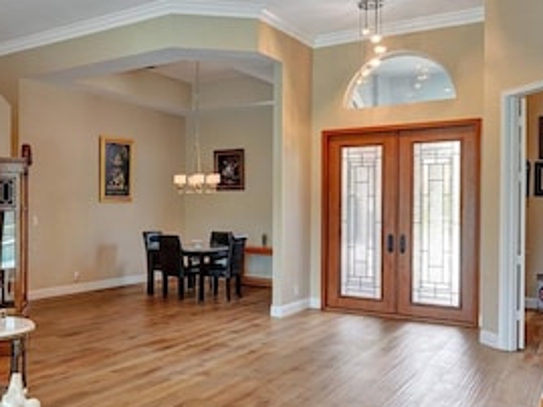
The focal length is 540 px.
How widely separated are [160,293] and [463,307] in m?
4.21

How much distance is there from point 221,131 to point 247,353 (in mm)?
5672

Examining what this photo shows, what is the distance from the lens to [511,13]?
5.16 m

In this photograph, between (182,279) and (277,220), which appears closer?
(277,220)

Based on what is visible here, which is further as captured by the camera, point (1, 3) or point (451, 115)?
point (451, 115)

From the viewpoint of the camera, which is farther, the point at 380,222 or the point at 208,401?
the point at 380,222

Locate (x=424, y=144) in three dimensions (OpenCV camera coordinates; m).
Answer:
(1.75, -0.70, 6.65)

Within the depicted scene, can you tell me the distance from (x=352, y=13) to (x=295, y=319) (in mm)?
3570

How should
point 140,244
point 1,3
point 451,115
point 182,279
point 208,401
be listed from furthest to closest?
point 140,244 → point 182,279 → point 451,115 → point 1,3 → point 208,401

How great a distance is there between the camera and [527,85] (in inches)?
196

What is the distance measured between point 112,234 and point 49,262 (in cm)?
133

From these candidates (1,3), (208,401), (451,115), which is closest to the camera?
(208,401)

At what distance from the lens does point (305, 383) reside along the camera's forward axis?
414 cm

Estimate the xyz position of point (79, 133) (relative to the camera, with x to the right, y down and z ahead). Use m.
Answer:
(-3.04, -1.09, 8.07)

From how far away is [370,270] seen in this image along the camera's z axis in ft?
22.8

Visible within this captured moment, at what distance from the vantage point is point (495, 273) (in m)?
5.44

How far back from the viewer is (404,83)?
6.87m

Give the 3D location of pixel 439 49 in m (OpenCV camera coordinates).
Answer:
(1.85, -1.76, 6.43)

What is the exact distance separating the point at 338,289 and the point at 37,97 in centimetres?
493

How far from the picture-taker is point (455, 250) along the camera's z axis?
651cm

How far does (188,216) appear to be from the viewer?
33.3 ft

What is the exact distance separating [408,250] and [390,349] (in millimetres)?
1757

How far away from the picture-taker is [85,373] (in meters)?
4.08
